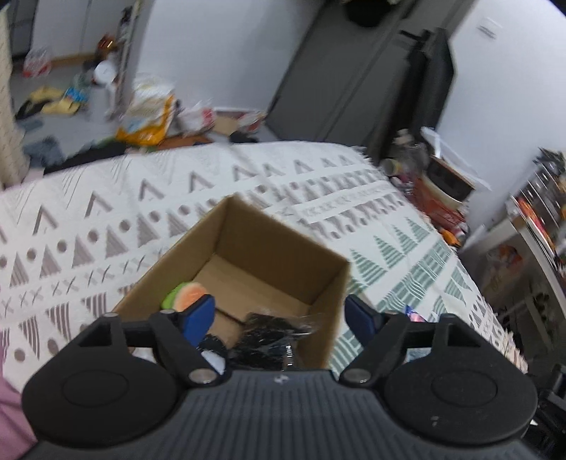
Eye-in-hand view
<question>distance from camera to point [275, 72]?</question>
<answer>134.1 cm</answer>
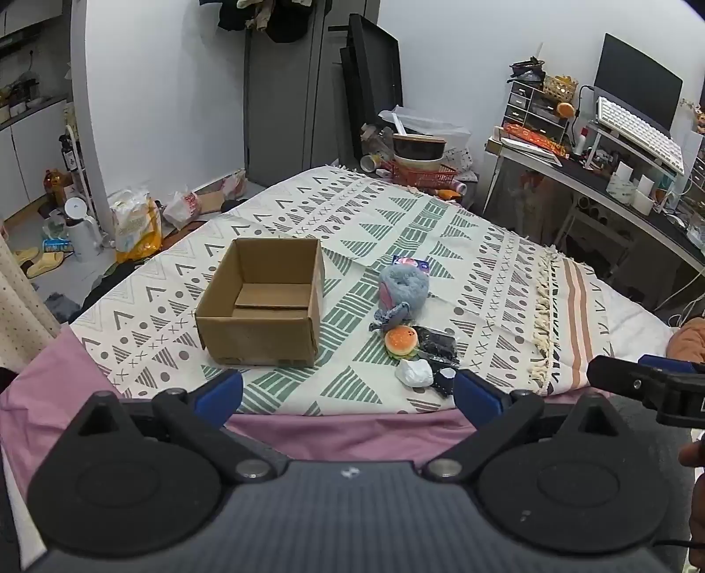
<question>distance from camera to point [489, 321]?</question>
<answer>53.7 cm</answer>
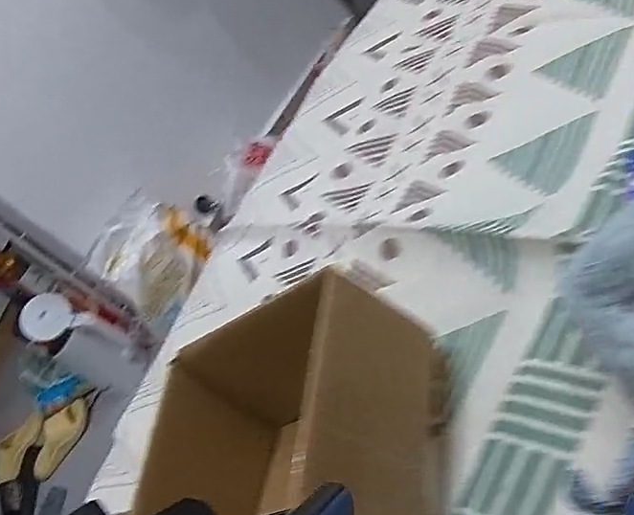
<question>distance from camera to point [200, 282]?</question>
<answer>66.1 cm</answer>
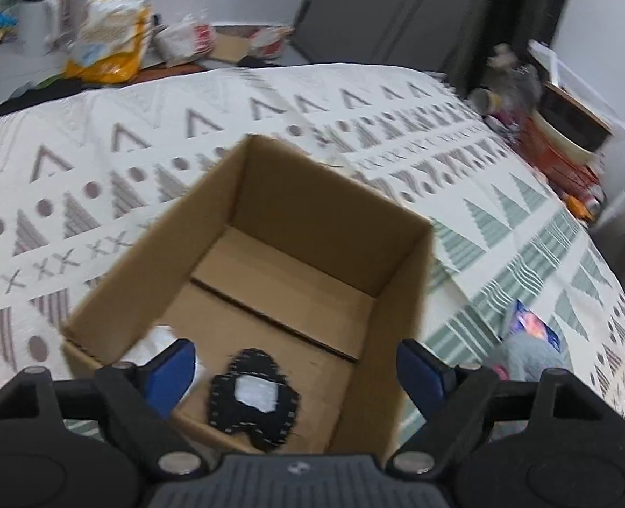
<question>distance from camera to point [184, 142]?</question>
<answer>35.9 cm</answer>
